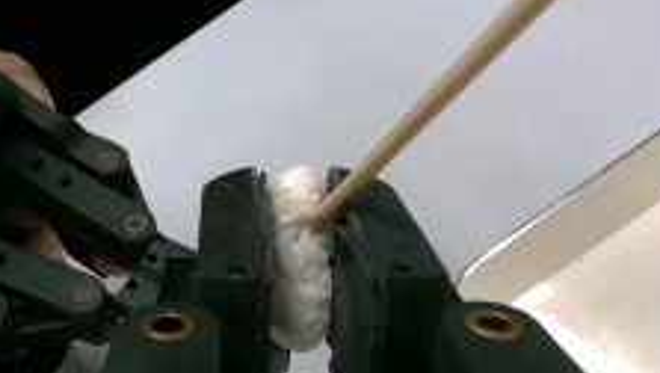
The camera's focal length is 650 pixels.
(1) Estimate the camera's range to the point at (540, 182). Report lengths in centimetres. A rough figure will do.
Solution: roughly 24 centimetres
(2) Looking at this photo, what's the depth of the white cotton tuft (centimetres)? A rough figure will do.
Solution: roughly 10 centimetres
